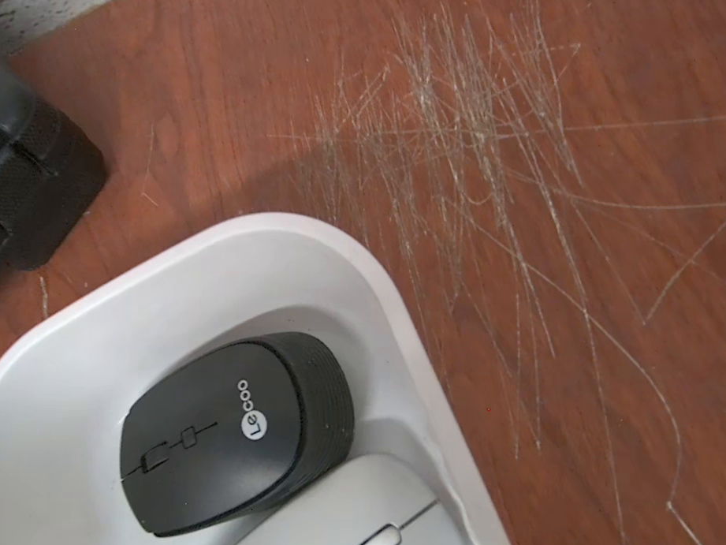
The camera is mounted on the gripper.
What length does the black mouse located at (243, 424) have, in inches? 3.7 in
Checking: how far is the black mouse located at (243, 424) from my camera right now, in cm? 18.9 cm
